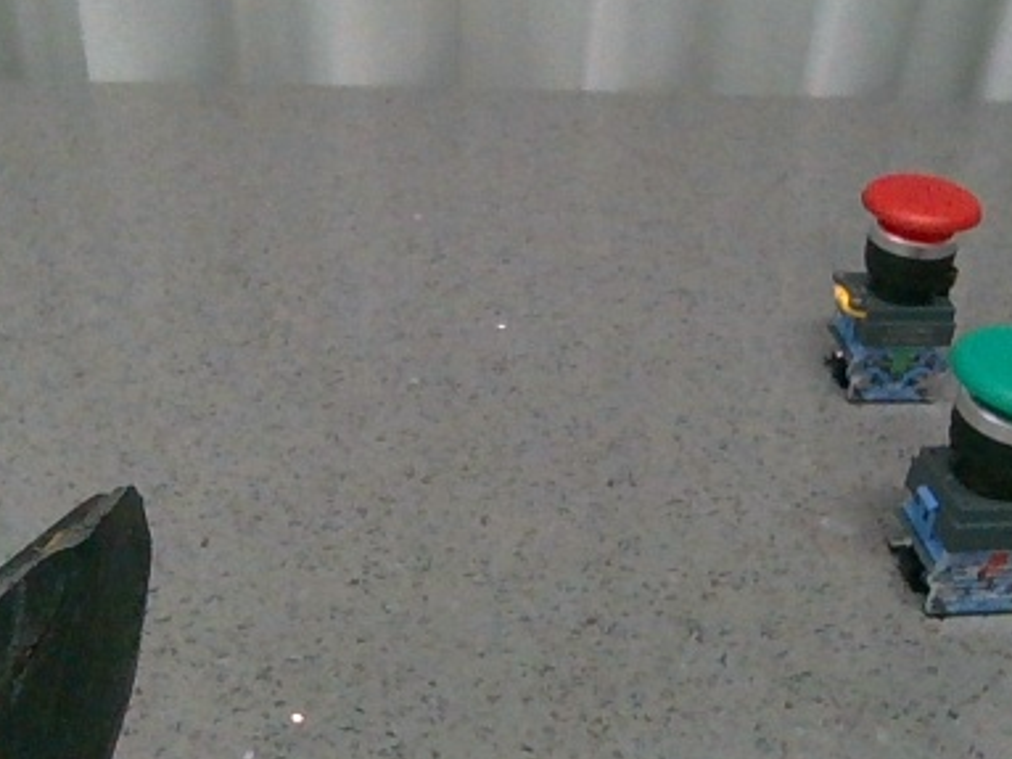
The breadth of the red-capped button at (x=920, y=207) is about 3.5 centimetres.
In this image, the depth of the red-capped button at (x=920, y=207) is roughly 34.3 centimetres.
